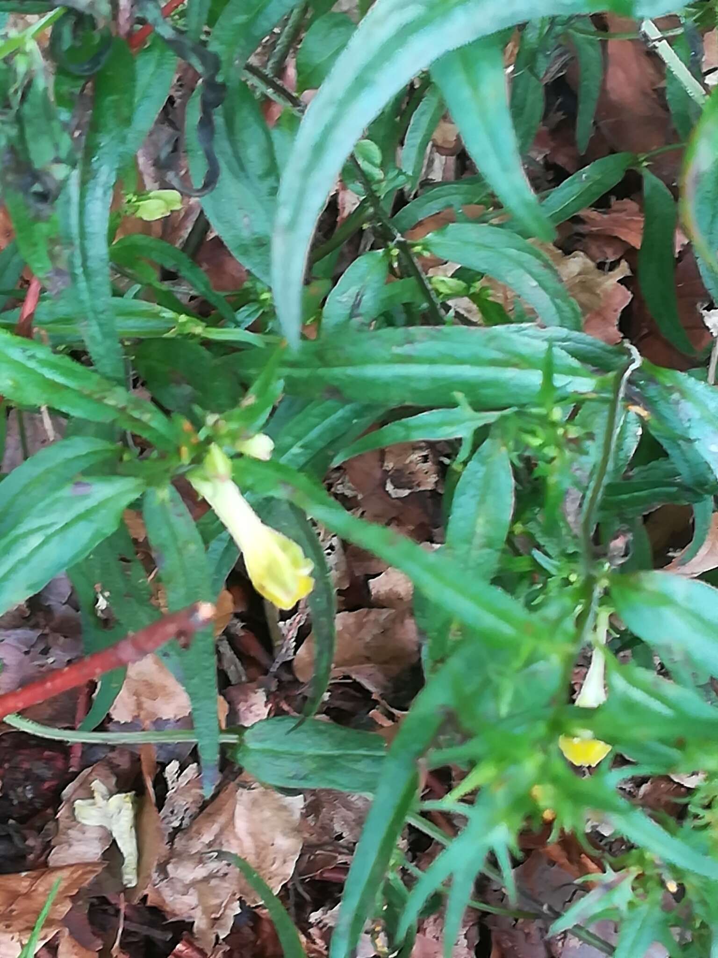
1. What size is the pale yellow flower tube at (x=254, y=535) along its longest edge? Report lengths in inches. Return JSON.
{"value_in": 0.6}
2. Estimate the camera's range to the pale yellow flower tube at (x=254, y=535). Report lengths in inches. Return JSON.
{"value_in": 4.6}
3. How far are the green stem at (x=370, y=199) and the pale yellow flower tube at (x=254, y=535) from each other? Report lengths in inches. Return JSON.
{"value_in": 2.0}
4. camera to the narrow lance-shaped leaf at (x=426, y=368) distance pls
Report lengths in inches. Return JSON.
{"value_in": 4.9}
5. what depth is the red stem at (x=29, y=309) at
Report lengths in inches. Return JSON.
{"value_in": 5.3}
